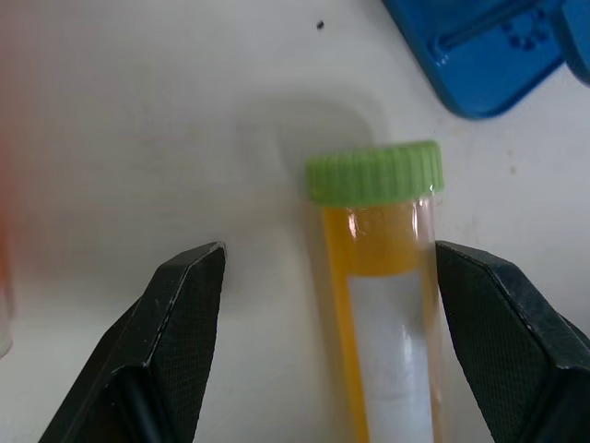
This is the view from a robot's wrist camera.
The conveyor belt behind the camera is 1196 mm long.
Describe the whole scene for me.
Two black gripper fingers reach in from the bottom of the view over a pale surface. A yellow tube with a green cap and a pale label lies near the right finger. Part of a blue plastic object shows at the top right, and something blurry and reddish-orange is at the left edge.
how far away is the yellow test tube at <387, 313> from the camera in this shot
Answer in cm.
about 9.5 cm
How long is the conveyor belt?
1196 mm
Does the gap between the lens and the spot at pixel <359, 353> exceed 14 cm? Write 1 for yes and 0 for no.
0
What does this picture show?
It shows a close view of a gripper's black fingers on either side of a capped tube on a pale surface.
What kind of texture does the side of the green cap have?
The side of the green cap has vertical ridges running around it.
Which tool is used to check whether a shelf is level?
A spirit level
Nearer to camera: the spot at pixel <482, 308>, or the spot at pixel <208, 122>?
the spot at pixel <482, 308>
How far is the yellow test tube at <387, 313> from the spot at pixel <381, 272>? Answer in cm.
about 1.1 cm
